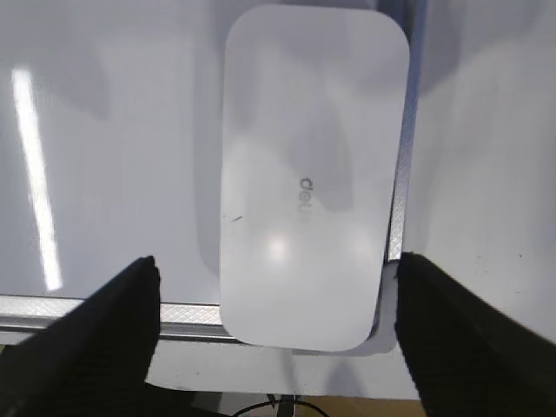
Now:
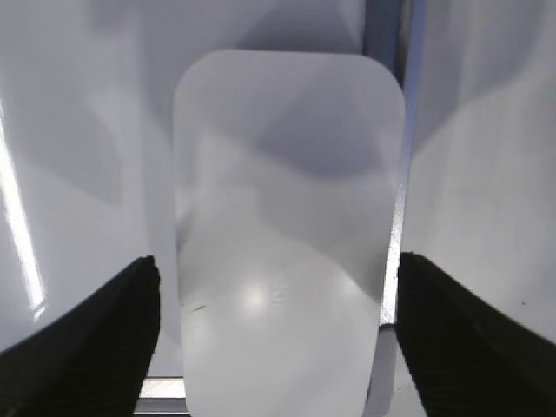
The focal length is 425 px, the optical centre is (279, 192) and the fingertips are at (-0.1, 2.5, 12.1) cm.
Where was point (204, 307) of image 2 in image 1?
[241, 218]
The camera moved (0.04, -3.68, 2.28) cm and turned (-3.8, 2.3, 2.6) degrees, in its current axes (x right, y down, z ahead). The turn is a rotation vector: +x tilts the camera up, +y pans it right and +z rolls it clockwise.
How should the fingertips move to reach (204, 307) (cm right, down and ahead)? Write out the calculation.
In image 1: (241, 218)
Lens distortion: small
Corrected for the turn = (241, 218) rotated by (3.8, -2.3, -2.6) degrees = (224, 192)
Parallax in y = 192 − 307 = -115 px
Pixels from centre = 192 − 192 = 0 px
Depth = (focal length × move down − pixels from centre × move ahead) / parallax = (425 × (-3.68) − 0 × 2.28) / (-115) = (-1564 − 0) / (-115) = -1564 / (-115) = 13.6 cm
Right of the camera = (x − centre x) × depth / focal length = (204 − 279) × 13.6 / 425 = -2.4 cm
Down from the camera = (y − centre y) × depth / focal length = (307 − 192) × 13.6 / 425 = 3.7 cm
Offset = (right, down, depth) − fingertips = (-2.4, 3.7, 13.6) − (-0.1, 2.5, 12.1) = (-2.3, 1.2, 1.5) cm
Between the fingers? maybe
